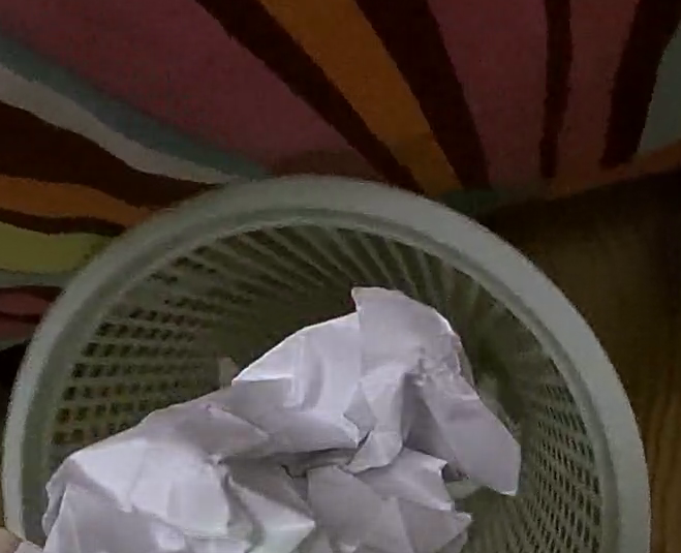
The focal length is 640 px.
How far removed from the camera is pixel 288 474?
0.253 feet

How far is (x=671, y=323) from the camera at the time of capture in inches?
15.47

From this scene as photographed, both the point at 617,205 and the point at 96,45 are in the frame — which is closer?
the point at 96,45

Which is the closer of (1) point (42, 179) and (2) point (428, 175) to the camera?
(1) point (42, 179)

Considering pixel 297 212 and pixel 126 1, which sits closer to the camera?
pixel 126 1

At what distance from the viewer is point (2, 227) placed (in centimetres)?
17.7

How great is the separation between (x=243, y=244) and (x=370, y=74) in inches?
3.94

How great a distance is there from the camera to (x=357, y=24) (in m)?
0.13

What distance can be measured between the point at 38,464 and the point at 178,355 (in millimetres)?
90

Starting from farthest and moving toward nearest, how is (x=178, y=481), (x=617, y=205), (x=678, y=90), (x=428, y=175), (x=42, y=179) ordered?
1. (x=617, y=205)
2. (x=428, y=175)
3. (x=678, y=90)
4. (x=42, y=179)
5. (x=178, y=481)

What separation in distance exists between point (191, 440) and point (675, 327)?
0.40 m

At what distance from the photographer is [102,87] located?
0.420 feet

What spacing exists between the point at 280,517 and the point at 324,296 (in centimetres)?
24.1

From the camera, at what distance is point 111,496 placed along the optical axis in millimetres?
73

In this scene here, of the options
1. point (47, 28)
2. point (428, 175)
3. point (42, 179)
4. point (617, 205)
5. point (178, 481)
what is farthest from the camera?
point (617, 205)

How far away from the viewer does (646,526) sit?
174 millimetres

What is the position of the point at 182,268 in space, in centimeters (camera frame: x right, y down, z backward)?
(-6.0, -0.4, -23.9)

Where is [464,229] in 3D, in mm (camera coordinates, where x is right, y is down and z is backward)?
(39, -15, -195)

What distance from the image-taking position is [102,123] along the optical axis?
5.56 inches

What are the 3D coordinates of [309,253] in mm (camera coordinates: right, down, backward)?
(-12, -9, -250)

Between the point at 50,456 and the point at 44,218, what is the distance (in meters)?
0.12

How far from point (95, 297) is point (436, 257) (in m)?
0.12

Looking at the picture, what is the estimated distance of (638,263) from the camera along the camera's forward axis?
0.40 m
